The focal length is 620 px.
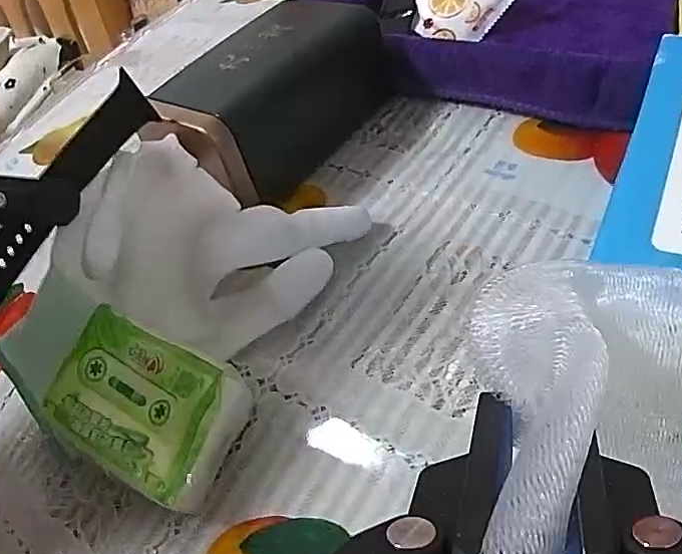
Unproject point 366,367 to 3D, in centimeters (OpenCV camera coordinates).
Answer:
(0.9, 3.4, 23.2)

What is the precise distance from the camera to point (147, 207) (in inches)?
9.39

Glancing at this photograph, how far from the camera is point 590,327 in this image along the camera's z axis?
11.6cm

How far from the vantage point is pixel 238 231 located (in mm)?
247

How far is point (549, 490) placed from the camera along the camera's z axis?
8.5 cm

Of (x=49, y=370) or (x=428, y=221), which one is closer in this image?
(x=49, y=370)

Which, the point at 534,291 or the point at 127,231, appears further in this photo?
the point at 127,231

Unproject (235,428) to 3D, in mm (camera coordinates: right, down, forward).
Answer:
(-39, 52, 212)

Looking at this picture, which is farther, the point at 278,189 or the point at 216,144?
the point at 278,189

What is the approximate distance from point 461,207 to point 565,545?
0.693 feet

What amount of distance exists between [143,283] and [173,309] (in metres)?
0.015

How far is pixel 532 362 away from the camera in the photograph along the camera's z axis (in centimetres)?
11.6

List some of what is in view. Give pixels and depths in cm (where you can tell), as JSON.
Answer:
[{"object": "green tissue pack", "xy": [130, 385], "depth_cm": 20.9}, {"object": "purple towel", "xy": [622, 14], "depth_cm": 35.4}, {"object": "white glove", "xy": [201, 245], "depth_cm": 24.1}, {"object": "white foam net sleeve", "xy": [552, 365]}]

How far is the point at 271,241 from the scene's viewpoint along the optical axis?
252 mm

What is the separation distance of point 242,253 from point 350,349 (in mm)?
58

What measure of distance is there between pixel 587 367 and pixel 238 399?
0.137m

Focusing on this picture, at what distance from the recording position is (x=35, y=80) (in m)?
1.162

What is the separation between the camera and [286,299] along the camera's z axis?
25.1cm
